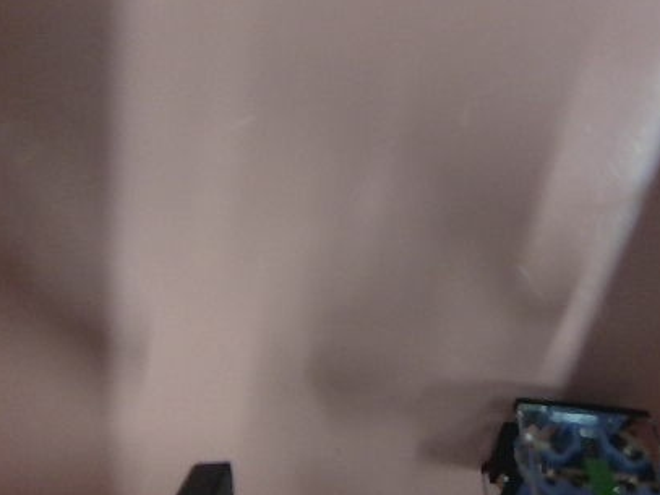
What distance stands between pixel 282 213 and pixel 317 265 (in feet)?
0.044

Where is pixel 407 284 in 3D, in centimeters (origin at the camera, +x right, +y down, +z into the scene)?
(1.6, 0.8, 15.3)

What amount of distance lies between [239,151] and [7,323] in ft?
0.200

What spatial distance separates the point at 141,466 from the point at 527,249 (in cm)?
10.0

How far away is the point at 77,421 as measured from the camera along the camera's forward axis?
17.2 cm

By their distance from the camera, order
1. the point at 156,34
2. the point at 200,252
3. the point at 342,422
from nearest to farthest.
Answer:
the point at 156,34 < the point at 200,252 < the point at 342,422

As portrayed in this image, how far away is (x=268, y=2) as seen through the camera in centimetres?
12.4

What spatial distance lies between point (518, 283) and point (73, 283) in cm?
8.8

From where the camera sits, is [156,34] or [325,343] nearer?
[156,34]

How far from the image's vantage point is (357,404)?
6.70 inches

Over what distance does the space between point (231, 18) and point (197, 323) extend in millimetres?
64

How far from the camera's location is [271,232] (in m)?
0.147

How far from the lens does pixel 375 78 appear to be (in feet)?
0.428

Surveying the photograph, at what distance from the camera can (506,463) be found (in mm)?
149

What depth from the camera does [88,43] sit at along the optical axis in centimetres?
12.7

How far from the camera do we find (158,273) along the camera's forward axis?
15.2 cm

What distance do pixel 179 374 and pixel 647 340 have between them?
10.2 centimetres

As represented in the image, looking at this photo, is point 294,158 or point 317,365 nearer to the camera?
point 294,158

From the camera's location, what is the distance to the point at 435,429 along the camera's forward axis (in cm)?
17.4

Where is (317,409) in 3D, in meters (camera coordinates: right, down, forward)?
(-0.003, 0.036, 0.171)

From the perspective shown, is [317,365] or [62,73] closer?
[62,73]

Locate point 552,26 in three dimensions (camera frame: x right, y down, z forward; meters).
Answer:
(0.038, -0.038, 0.125)

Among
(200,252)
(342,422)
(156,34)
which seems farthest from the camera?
(342,422)
